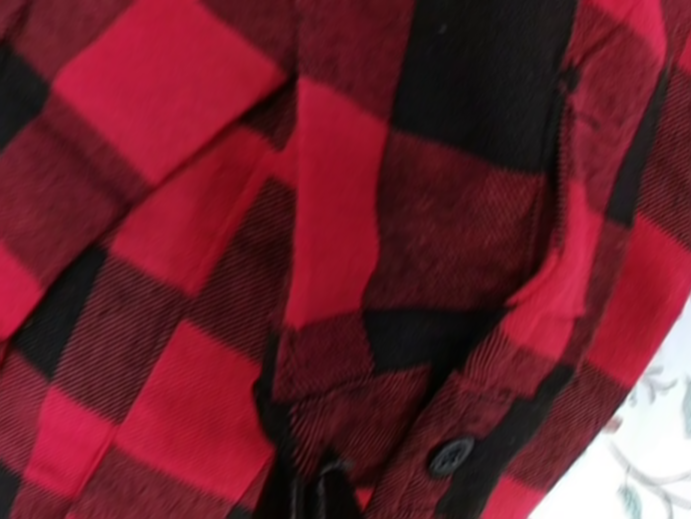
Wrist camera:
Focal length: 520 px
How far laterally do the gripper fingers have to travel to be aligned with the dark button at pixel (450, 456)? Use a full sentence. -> Relative to the jaws, the side-to-side position of the dark button at pixel (450, 456) is 31 mm to the right.
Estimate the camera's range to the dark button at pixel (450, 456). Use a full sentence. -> The dark button at pixel (450, 456) appears at a camera distance of 99 mm.
